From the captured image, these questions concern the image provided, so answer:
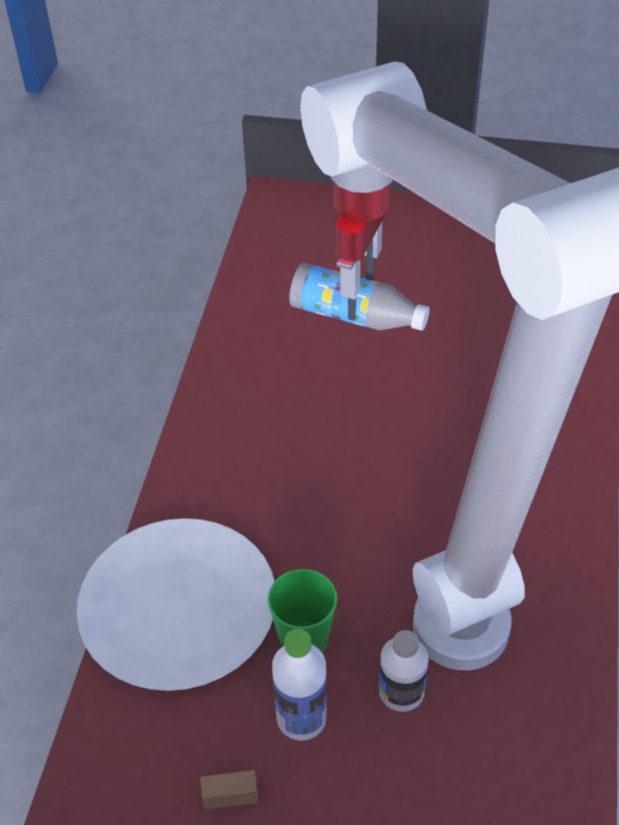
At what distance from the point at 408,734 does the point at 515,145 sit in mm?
1075

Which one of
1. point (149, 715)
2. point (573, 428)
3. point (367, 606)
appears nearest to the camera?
point (149, 715)

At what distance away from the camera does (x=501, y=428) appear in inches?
42.73

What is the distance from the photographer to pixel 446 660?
4.734 feet

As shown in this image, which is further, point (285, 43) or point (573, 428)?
point (285, 43)

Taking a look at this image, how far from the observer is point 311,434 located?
1722 mm

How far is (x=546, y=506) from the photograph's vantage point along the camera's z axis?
162.5 cm

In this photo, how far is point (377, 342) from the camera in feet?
6.062

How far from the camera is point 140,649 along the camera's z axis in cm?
148.0

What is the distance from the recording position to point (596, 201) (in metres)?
0.871

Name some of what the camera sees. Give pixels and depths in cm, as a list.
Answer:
- plate [176, 604]: 152.4 cm

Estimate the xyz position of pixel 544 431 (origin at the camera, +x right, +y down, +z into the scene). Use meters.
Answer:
(0.221, 0.018, 1.071)

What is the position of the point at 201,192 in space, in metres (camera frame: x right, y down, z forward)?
(-0.323, -0.661, 3.409)

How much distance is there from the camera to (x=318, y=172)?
83.11 inches

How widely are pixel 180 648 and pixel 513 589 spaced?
0.437m

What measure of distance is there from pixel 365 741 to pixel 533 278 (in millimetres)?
721

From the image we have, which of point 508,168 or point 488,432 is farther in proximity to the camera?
point 488,432

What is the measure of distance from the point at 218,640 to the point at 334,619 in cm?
15.6
